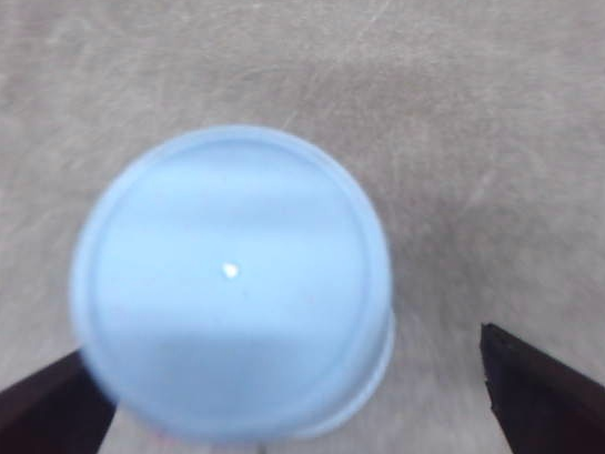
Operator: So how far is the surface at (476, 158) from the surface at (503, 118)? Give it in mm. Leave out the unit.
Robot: 22
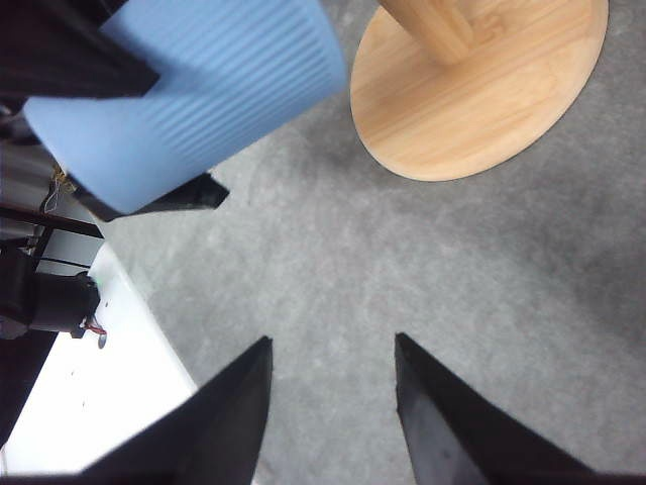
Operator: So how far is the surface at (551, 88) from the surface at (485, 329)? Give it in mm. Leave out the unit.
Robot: 122
